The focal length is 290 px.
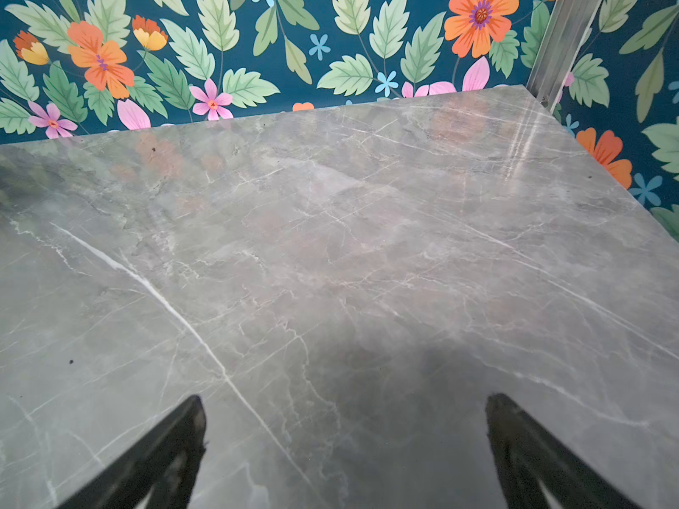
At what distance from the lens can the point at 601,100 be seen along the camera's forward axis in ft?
1.067

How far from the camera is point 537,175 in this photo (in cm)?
27.0

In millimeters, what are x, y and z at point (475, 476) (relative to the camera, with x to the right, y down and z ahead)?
(66, 101, 141)

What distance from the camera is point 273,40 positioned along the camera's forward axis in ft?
1.167

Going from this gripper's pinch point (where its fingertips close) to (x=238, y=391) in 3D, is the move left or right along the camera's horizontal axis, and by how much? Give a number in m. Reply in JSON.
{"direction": "left", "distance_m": 0.061}

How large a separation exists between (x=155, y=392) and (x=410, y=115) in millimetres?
369

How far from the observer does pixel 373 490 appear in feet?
0.464

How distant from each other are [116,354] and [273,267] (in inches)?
4.69

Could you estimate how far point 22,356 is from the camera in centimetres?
20.2

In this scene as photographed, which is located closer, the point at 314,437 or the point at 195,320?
the point at 314,437

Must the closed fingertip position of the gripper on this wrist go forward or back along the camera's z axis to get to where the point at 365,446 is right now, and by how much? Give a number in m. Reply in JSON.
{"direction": "forward", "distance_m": 0.056}

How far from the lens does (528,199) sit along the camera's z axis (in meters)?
0.251

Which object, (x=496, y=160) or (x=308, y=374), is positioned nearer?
(x=308, y=374)

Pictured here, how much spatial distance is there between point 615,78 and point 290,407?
0.444m

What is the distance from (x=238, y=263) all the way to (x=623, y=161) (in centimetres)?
41.1

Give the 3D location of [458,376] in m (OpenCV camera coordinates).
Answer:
(0.070, 0.067, 0.169)

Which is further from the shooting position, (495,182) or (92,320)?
(495,182)

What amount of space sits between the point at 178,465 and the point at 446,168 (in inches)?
11.47

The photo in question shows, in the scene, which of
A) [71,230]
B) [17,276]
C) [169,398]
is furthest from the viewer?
[71,230]

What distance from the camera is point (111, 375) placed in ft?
0.616

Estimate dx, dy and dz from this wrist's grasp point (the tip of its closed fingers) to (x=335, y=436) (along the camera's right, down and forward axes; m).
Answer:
(-0.003, 0.043, 0.060)

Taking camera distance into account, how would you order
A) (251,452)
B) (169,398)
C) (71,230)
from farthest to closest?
(71,230), (169,398), (251,452)

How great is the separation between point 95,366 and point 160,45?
367 mm

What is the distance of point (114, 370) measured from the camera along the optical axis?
0.190 meters

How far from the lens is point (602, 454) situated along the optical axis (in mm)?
142

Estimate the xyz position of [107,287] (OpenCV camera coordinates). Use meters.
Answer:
(-0.190, 0.025, 0.233)

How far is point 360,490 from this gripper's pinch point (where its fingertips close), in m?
0.075
